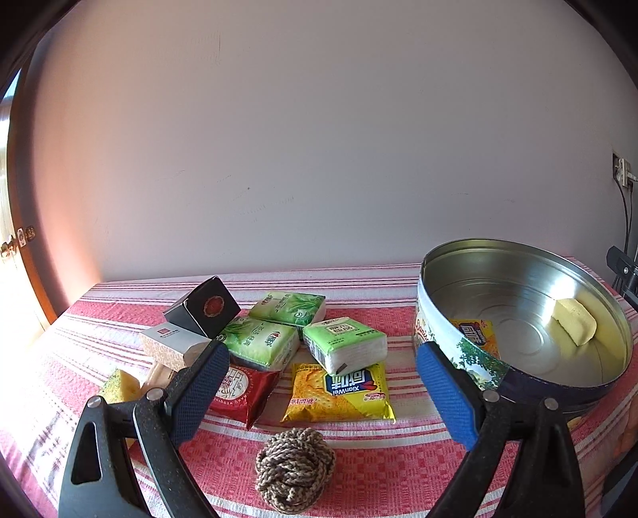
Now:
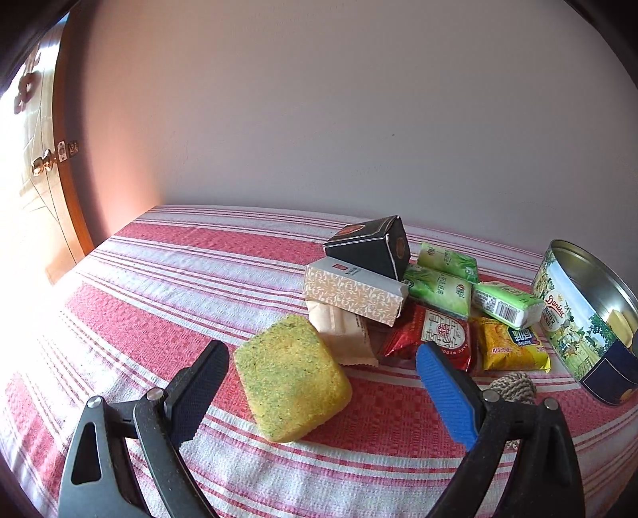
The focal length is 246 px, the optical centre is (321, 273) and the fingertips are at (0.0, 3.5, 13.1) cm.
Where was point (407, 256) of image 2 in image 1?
[231, 311]
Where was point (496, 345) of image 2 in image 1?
[296, 395]
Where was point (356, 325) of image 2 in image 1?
[167, 377]
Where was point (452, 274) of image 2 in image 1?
[278, 321]
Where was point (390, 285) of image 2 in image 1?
[187, 343]
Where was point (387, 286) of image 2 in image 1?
[182, 344]
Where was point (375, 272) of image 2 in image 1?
[191, 332]
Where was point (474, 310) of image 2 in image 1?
[305, 354]
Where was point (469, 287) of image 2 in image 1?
[292, 332]
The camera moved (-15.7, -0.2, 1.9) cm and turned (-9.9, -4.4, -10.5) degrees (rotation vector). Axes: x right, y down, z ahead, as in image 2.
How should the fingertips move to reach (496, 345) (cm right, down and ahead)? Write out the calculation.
In image 1: (296, 395)
Lens distortion: too large to triangulate
Depth ≈ 15.3 cm
Right of the camera ≈ 13.9 cm
Down from the camera ≈ 5.7 cm
Offset = (right, down, depth) − fingertips = (13.9, 5.7, 15.3) − (0.0, 3.5, 13.1) = (13.9, 2.2, 2.2) cm
If I closed now, would that point be between the fingertips? no
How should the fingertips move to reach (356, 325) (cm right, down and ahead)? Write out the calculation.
In image 1: (167, 377)
Lens distortion: too large to triangulate
Depth ≈ 17.3 cm
Right of the camera = (x − centre x) × depth ÷ focal length = (356 − 321) × 17.3 ÷ 246 = 2.5 cm
Down from the camera = (y − centre y) × depth ÷ focal length = (325 − 273) × 17.3 ÷ 246 = 3.7 cm
Offset = (right, down, depth) − fingertips = (2.5, 3.7, 17.3) − (0.0, 3.5, 13.1) = (2.5, 0.2, 4.2) cm
If I closed now, would that point be between the fingertips? no
